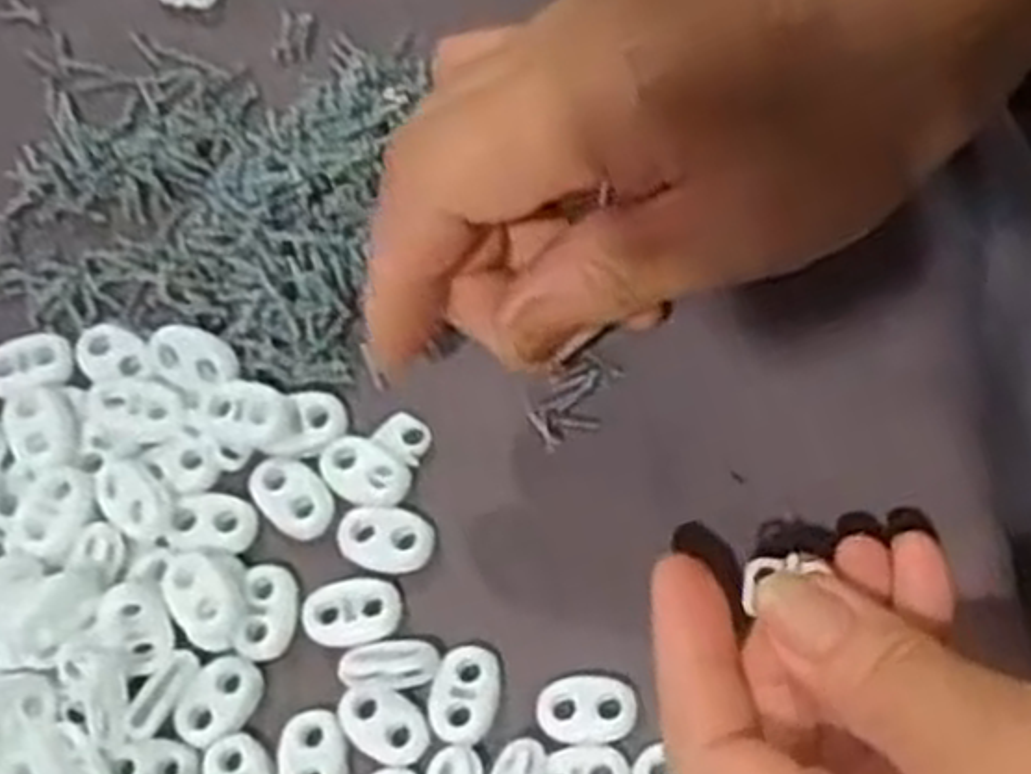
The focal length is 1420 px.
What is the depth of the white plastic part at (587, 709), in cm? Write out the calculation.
Endpoints: (535, 709), (638, 709)
Real span ~ 2.3 cm
Apparent span = 638 - 535 = 103 px
Depth = focal length * real span / apparent span = 1420 * 2.3 / 103 = 31.7 cm
